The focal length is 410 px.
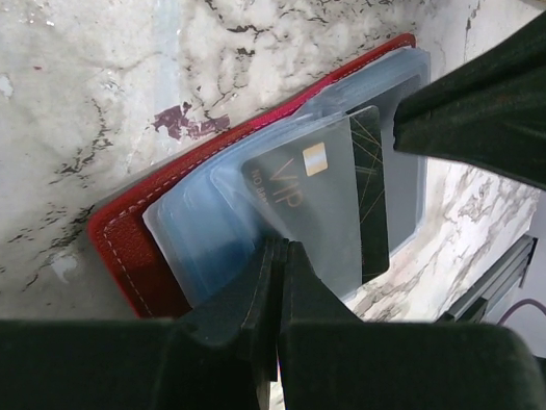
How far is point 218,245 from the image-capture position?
0.130 meters

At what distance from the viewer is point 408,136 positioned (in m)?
0.143

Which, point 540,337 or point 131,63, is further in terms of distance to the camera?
point 540,337

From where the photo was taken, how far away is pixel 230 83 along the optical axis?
12.3 centimetres

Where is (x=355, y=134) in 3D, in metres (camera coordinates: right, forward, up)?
(0.031, 0.151, 0.026)

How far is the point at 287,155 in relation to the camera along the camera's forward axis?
0.452 ft

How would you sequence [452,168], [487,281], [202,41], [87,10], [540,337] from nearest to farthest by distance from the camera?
[87,10], [202,41], [452,168], [487,281], [540,337]

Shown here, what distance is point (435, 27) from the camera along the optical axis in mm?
199

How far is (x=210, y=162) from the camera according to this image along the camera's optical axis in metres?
0.122

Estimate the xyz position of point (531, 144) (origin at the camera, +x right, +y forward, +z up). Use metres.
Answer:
(0.091, 0.136, 0.021)

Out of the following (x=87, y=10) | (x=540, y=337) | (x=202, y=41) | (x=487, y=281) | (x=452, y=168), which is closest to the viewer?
(x=87, y=10)

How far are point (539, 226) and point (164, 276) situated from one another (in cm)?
65.3

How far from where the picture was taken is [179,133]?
4.60 inches

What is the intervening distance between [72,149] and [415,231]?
0.171 meters

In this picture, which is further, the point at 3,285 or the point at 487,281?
the point at 487,281

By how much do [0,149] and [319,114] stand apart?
9.5cm

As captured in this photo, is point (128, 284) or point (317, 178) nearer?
point (128, 284)

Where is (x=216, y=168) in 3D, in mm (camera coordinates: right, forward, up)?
(-17, 123, 11)

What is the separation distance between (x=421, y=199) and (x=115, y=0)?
0.165 meters

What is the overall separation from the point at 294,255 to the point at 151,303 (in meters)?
0.044

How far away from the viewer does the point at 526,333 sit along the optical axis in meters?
0.657

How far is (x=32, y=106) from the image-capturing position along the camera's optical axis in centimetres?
9.0

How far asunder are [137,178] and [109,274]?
0.092 feet
